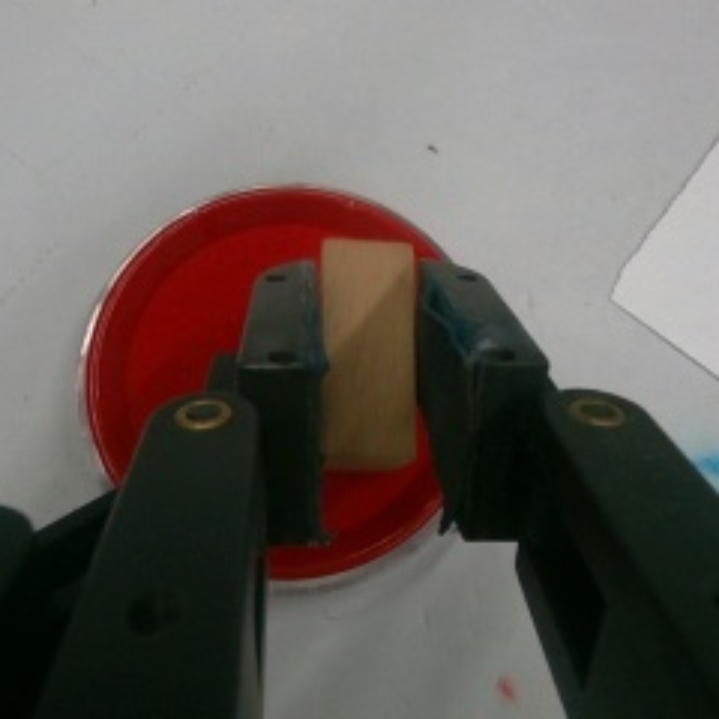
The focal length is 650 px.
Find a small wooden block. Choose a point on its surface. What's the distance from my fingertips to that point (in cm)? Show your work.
Where the fingertips would meet: pixel (361, 331), depth ≈ 10.8 cm
Small wooden block: pixel (366, 265), depth ≈ 10.3 cm
Forward = object depth - fingertip depth = 10.3 - 10.8 = -0.5 cm
Right of the fingertips ≈ 0.1 cm
Down from the fingertips ≈ -1.0 cm
Total distance = √(forward² + right² + down²) = √((-0.5)² + 0.1² + (-1.0)²) = 1.1 cm
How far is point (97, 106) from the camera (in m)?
0.150
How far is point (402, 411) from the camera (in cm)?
10.3
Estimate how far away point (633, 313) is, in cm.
14.5
